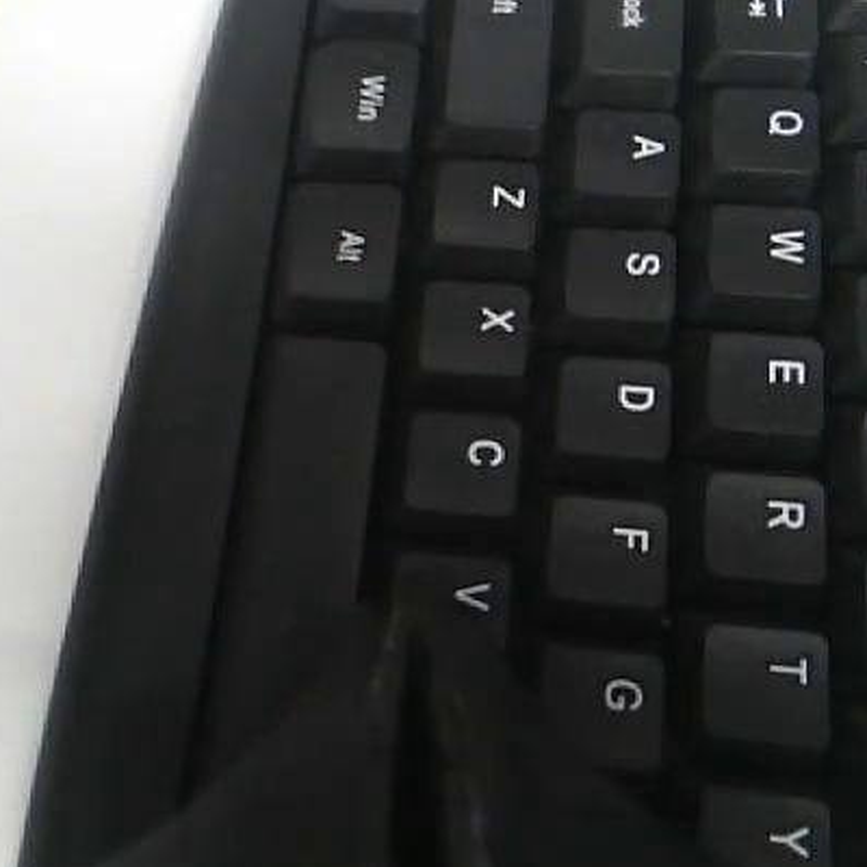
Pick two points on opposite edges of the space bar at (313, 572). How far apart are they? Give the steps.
Physical size ≈ 1.7 cm
Edges: (231, 558), (359, 581)
Apparent size = √((359 - 231)² + (581 - 558)²) = 130 px
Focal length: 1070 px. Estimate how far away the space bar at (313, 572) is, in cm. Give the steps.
Distance = focal length · physical size / apparent size = 1070 · 1.7 / 130 = 14.0 cm
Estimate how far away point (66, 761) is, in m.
0.14
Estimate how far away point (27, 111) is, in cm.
17.8
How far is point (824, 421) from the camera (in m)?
0.14
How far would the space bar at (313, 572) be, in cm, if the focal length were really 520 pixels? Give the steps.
Distance = focal length · physical size / apparent size = 520 · 1.7 / 130 = 6.8 cm
